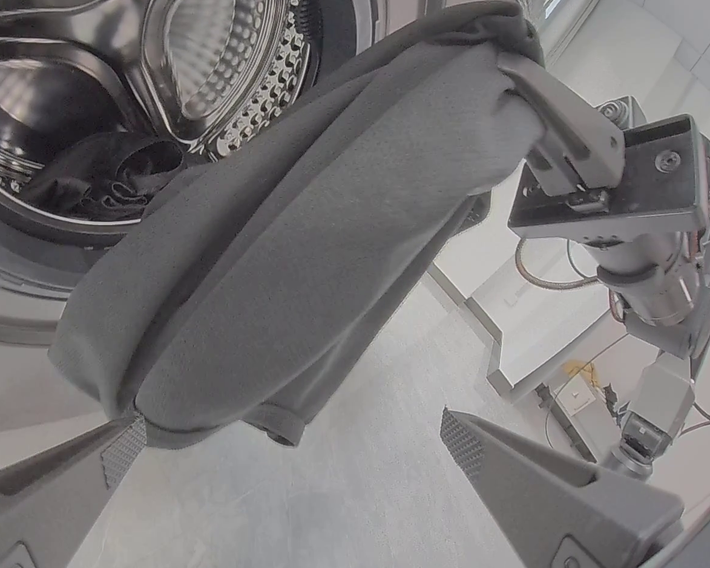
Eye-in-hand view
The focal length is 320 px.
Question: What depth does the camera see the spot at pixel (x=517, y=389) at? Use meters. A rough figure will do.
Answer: 1.68 m, roughly.

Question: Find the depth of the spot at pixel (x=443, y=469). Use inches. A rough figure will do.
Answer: Somewhere near 36 in.

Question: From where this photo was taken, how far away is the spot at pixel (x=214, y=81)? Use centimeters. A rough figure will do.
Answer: I'd estimate 41 cm.

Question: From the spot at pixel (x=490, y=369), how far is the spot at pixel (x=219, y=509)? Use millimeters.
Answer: Approximately 1792 mm.

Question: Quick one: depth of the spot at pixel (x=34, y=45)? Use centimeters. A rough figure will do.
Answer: Depth: 17 cm.

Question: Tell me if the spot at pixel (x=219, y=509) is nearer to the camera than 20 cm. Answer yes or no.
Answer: No

